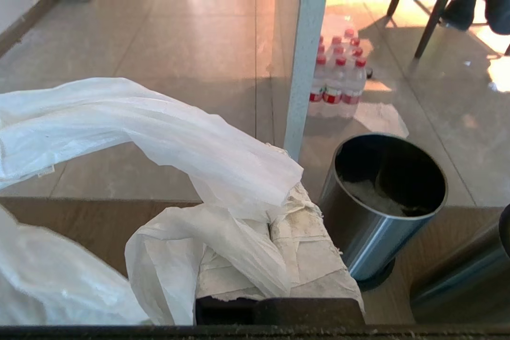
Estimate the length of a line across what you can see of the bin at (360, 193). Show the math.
Actual size ≈ 18.4 cm
Opposite edges: (329, 169), (412, 235)
Size in pixels = √((412 − 329)² + (235 − 169)²) = 106 px
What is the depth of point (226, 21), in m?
1.617
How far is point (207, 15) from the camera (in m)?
1.669
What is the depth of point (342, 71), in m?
0.994
